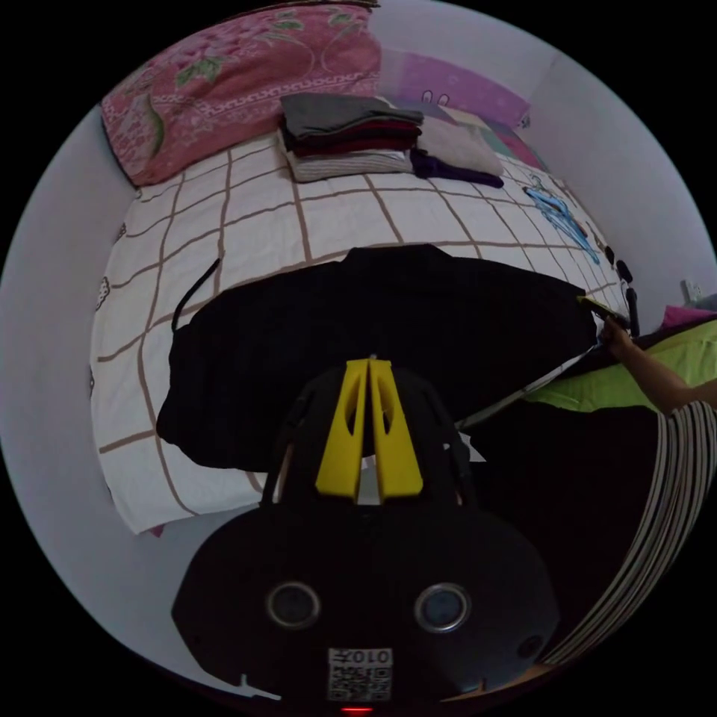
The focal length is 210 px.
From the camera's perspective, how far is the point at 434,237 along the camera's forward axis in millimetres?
444

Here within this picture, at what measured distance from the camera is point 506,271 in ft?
1.455

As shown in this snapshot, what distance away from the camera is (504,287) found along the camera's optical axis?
0.428 m

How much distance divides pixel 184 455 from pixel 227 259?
43.2 cm

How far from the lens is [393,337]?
0.369m

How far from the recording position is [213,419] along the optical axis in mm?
307

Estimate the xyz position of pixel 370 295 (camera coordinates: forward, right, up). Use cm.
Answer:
(37.3, 1.9, 12.9)

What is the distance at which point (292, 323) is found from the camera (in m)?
0.350

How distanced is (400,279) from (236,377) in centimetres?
35.1

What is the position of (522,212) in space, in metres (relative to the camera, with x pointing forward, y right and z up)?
(0.544, 0.646, 0.610)

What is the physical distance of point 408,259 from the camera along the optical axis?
39.1 centimetres

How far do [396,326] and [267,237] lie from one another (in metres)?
0.358

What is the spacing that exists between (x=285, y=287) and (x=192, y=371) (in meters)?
0.231

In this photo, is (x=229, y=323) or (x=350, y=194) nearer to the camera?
(x=229, y=323)

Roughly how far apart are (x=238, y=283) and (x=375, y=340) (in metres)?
0.304

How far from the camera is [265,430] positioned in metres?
0.324

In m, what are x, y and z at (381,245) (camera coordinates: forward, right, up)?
(0.421, 0.046, 0.267)

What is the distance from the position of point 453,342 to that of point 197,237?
0.677 metres

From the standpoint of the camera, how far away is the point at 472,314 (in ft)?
1.308
